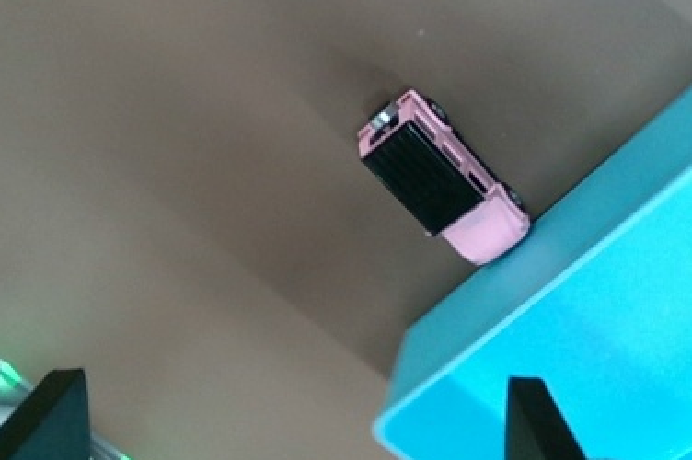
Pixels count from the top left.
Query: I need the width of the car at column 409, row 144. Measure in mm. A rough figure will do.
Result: 55 millimeters
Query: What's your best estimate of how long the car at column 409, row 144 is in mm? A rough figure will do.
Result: 124 millimeters
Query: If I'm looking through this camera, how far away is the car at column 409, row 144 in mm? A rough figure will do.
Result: 437 millimeters
